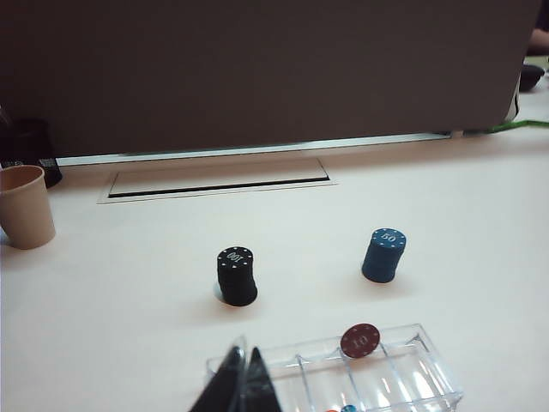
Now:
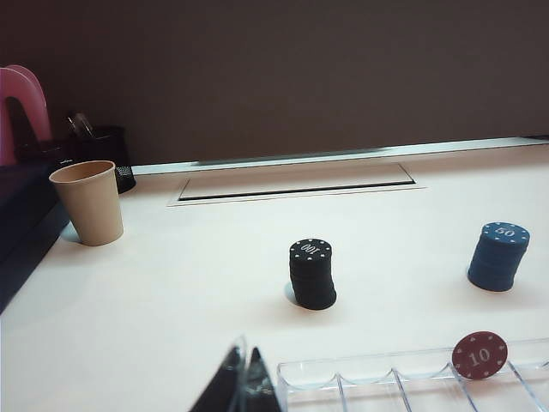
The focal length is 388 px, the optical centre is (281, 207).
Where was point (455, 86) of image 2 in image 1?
[365, 90]
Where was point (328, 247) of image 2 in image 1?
[250, 255]
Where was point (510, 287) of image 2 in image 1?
[392, 278]
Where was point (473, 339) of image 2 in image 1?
[355, 330]
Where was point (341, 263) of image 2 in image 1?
[262, 262]
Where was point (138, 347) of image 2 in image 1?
[83, 350]
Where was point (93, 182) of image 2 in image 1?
[25, 191]
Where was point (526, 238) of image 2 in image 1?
[403, 243]
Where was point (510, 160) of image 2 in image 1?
[409, 156]
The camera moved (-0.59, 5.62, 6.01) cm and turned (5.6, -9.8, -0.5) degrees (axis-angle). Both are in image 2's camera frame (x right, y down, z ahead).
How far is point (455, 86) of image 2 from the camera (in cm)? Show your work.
Same point in image 1: (365, 90)
Lens distortion: small
Corrected for the turn = (365, 90) rotated by (-5.6, 9.8, 0.5) degrees = (436, 126)
Parallax in y = 126 − 86 = 40 px
Pixels from centre = 126 − 207 = -81 px
Depth = (focal length × move down − pixels from centre × move ahead) / parallax = (388 × 5.62 − (-81) × 6.01) / 40 = (2180.56 − (-486.81)) / 40 = 2667.37 / 40 = 66.7 cm
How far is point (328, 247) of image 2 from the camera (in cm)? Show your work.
Same point in image 1: (250, 255)
Lens distortion: small
Corrected for the turn = (250, 255) rotated by (-5.6, 9.8, 0.5) degrees = (316, 294)
Parallax in y = 294 − 247 = 47 px
Pixels from centre = 294 − 207 = 87 px
Depth = (focal length × move down − pixels from centre × move ahead) / parallax = (388 × 5.62 − 87 × 6.01) / 47 = (2180.56 − 522.87) / 47 = 1657.69 / 47 = 35.3 cm
